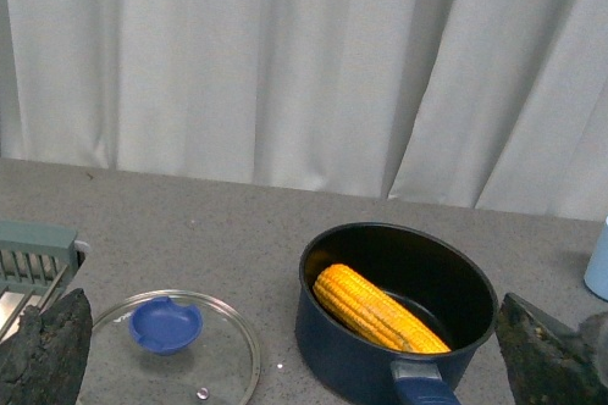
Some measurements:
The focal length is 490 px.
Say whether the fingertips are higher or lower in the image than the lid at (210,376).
higher

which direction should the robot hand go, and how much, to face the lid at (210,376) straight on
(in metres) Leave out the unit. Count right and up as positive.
[-0.040, -0.267]

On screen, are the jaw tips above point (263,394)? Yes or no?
yes

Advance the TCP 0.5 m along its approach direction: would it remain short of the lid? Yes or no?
no

